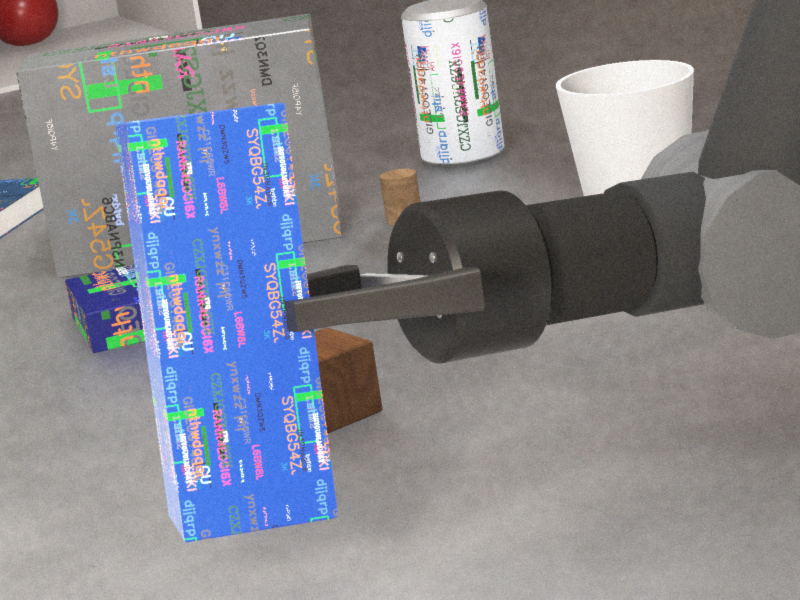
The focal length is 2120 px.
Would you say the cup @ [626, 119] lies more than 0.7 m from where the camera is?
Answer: yes
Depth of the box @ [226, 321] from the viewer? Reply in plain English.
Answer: The box @ [226, 321] has a depth from the camera of 0.91 m.
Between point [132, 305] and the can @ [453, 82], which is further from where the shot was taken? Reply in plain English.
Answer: Of the two, the can @ [453, 82] and point [132, 305], the farther is the can @ [453, 82].
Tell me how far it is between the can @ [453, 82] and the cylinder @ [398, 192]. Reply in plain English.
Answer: The actual distance between the can @ [453, 82] and the cylinder @ [398, 192] is close to 0.15 m.
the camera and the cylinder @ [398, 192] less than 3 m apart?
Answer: yes
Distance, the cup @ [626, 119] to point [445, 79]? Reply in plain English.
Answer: The cup @ [626, 119] and point [445, 79] sit about 0.29 m from each other.
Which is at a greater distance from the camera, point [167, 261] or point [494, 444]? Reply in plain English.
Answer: Of point [167, 261] and point [494, 444], the camera is farther from point [494, 444].
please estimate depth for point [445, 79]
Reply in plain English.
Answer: Relative to the camera, point [445, 79] sits at a depth of 1.62 m.
